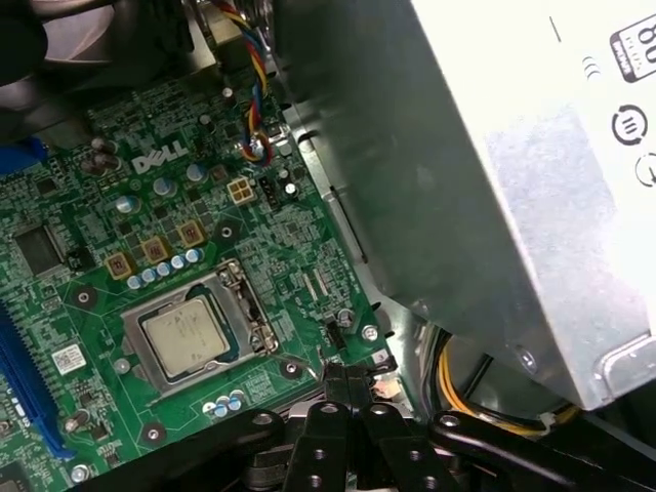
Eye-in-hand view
<question>Which object has the greater depth, the green motherboard located at (153, 195) or the grey power supply located at (491, 183)?</question>
<answer>green motherboard</answer>
<question>Next, the distance between the cpu located at (186, 336) and the green motherboard located at (153, 195). In inches, please. Digits only.</question>
<answer>2.8</answer>
<question>Camera-to-metal-framed socket located at (243, 312) range in inches? Digits only.</question>
<answer>7.9</answer>
<question>I need the actual distance from point (450, 461) to the metal-framed socket located at (243, 312), not the on-screen one. In inches, please. Digits only.</question>
<answer>4.9</answer>
<question>camera distance: point (577, 47) less than point (226, 301)? Yes or no?</question>
<answer>yes</answer>
<question>Report the depth value at the cpu located at (186, 336). In inches, please. Digits only.</question>
<answer>7.6</answer>
<question>Is the distance from the camera to point (450, 461) smaller than the distance from the camera to point (206, 202)? Yes or no?</question>
<answer>yes</answer>
<question>how far between point (206, 202) and the grey power supply located at (491, 183)
In inches, please. Digits only.</question>
<answer>6.3</answer>
